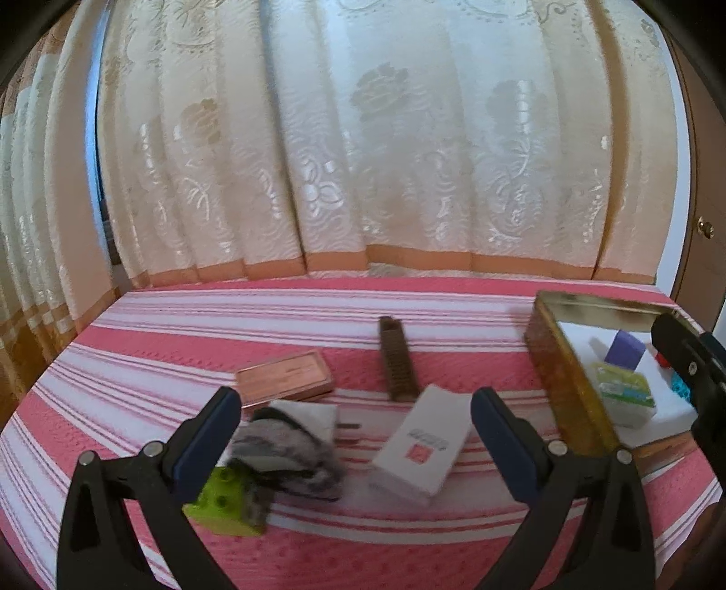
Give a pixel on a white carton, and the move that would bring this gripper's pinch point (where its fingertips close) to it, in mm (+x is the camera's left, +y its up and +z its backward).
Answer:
(421, 445), offset (-39, -43, -12)

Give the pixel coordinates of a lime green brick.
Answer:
[226,499]

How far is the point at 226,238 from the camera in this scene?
0.383 m

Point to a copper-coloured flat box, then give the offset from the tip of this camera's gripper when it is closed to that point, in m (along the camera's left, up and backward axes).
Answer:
(285,376), offset (0.054, -0.017, -0.076)

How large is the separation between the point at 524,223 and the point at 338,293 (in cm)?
29.4

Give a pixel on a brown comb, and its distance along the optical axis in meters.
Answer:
(397, 358), 0.228 meters

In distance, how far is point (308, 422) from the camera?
165 mm

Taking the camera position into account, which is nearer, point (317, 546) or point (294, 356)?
point (317, 546)

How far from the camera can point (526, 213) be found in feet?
1.092

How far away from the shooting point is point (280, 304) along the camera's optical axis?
1.128 feet

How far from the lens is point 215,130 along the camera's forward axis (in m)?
0.299

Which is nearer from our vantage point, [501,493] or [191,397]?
[501,493]

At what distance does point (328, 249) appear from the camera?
0.379 metres

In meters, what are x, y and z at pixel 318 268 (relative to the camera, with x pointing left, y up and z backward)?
(0.053, 0.060, -0.401)

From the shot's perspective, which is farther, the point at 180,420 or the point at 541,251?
the point at 541,251

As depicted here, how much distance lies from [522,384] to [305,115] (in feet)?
1.195

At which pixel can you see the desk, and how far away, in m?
[181, 349], 0.267 m

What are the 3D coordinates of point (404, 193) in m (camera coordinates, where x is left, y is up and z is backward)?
(-0.066, 0.156, -0.346)

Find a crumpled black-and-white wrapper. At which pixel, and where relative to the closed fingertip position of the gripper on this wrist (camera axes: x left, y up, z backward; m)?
(290,449), offset (0.032, -0.034, 0.007)

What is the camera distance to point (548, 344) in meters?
0.198

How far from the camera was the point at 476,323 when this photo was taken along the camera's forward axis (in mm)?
289

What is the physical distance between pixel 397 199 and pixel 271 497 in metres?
0.361

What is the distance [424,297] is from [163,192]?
425 millimetres
